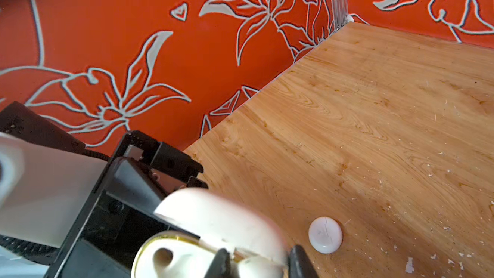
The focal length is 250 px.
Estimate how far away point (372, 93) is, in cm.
56.9
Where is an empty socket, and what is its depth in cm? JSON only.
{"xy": [162, 258], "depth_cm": 9.7}
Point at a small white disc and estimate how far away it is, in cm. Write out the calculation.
Location: (325, 235)
Endpoints: (308, 235), (342, 235)
Size in the image = 342 − 308 = 34 px
Real size ≈ 5.0 cm
Depth = focal length × real size / size in the image = 250 × 5.0 / 34 = 36.8 cm
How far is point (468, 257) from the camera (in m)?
0.322
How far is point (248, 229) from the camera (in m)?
0.091
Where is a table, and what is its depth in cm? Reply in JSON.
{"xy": [434, 139], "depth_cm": 44.8}
